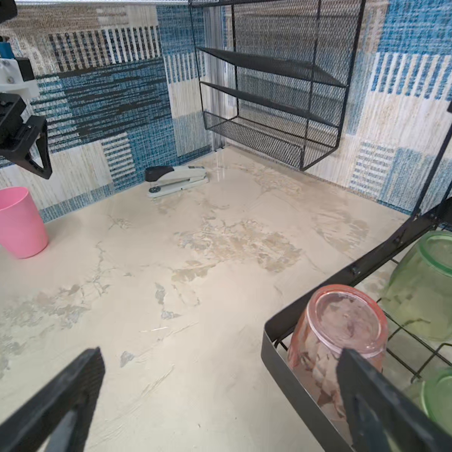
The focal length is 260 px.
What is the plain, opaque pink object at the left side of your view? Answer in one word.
Cup
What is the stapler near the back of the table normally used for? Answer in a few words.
Fastening sheets of paper together
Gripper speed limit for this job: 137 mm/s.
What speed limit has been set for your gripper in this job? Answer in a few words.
137 mm/s
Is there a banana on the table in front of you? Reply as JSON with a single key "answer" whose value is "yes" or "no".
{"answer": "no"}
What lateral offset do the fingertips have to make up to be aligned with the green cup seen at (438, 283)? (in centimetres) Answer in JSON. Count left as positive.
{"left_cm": -22.1}
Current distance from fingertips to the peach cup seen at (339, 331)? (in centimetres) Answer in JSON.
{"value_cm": 15.5}
